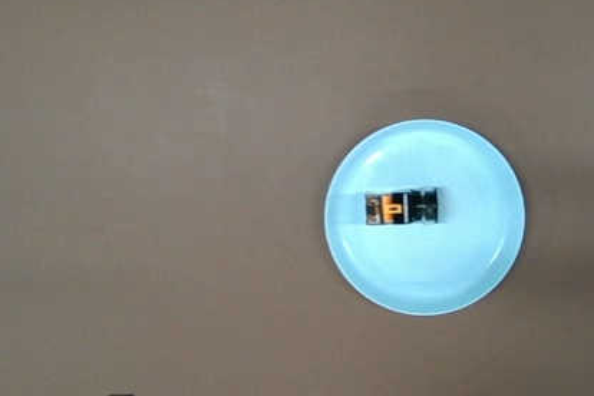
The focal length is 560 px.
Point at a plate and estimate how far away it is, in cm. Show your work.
Pixel: (415, 269)
Endpoints: (324, 217), (524, 217)
Span in pixels = 524 - 324 = 200 px
Real span ≈ 18.6 cm
Depth = focal length · real span / span in pixels = 560 · 18.6 / 200 = 52.1 cm
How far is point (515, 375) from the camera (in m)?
0.546
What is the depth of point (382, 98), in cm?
52.9
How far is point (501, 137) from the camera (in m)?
0.519
